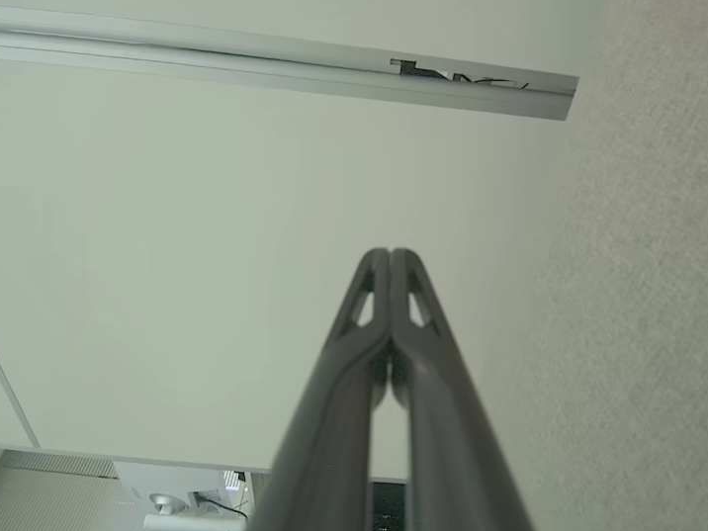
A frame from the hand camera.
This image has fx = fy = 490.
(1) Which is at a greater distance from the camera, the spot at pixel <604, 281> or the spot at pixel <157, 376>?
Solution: The spot at pixel <157, 376>.
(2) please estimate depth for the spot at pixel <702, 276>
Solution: 19.2 cm.
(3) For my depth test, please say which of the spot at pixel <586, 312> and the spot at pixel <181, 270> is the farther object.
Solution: The spot at pixel <181, 270>.
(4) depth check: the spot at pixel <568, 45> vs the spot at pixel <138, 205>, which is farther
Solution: The spot at pixel <138, 205>.
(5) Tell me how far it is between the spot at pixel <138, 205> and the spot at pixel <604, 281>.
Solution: 74.8 cm.
